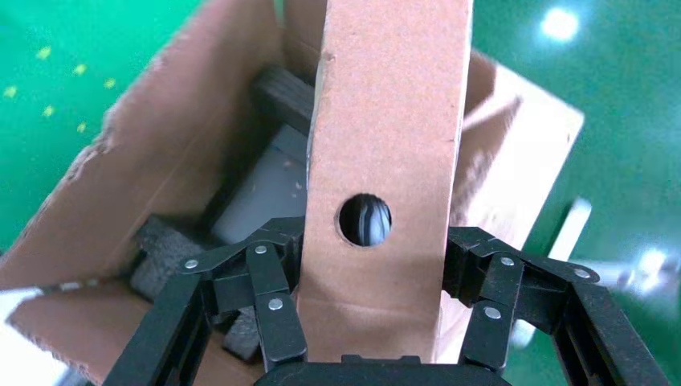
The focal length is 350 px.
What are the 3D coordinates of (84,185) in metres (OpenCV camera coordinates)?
(-0.245, -0.011, 0.329)

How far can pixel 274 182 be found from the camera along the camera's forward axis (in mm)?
555

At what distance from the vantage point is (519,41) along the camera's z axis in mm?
538

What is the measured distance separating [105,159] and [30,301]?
15.7 centimetres

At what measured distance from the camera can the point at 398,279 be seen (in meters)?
0.122

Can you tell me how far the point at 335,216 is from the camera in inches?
4.86

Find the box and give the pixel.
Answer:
(386, 120)

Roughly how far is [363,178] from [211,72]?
35.2 centimetres

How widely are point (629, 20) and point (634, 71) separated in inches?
3.31

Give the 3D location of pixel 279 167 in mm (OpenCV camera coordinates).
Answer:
(-100, -46, 557)

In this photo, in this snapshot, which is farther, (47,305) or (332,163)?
(47,305)

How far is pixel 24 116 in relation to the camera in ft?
1.569

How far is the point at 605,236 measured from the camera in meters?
0.521

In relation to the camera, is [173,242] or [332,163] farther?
[173,242]

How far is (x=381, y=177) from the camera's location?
121 millimetres

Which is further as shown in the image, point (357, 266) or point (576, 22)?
point (576, 22)

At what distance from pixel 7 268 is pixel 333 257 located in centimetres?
33.8

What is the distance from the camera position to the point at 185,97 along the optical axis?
1.299ft

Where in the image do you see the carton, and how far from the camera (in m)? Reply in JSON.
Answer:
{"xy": [185, 161], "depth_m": 0.458}
